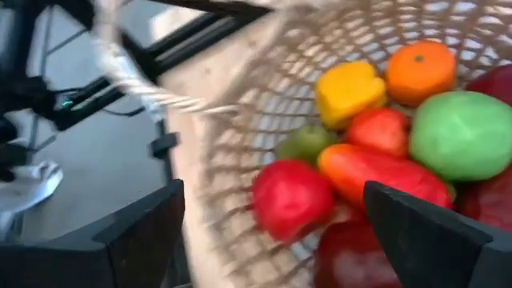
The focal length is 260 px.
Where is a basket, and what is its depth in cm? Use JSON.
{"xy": [349, 30], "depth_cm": 28.9}
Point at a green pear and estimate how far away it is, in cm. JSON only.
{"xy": [310, 139], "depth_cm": 26.8}
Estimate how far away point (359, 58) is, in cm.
34.2
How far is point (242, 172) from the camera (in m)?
0.29
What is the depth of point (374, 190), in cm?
9.9
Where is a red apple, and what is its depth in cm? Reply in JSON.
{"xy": [378, 131], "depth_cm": 25.9}
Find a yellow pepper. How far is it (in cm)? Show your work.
Position in the image: (349, 87)
Endpoints: (318, 109), (377, 75)
Span in pixels = √((377 − 318)² + (109 − 75)²) = 68 px
Actual span ≈ 7.8 cm
Depth = focal length × actual span ÷ span in pixels = 260 × 7.8 ÷ 68 = 29.8 cm
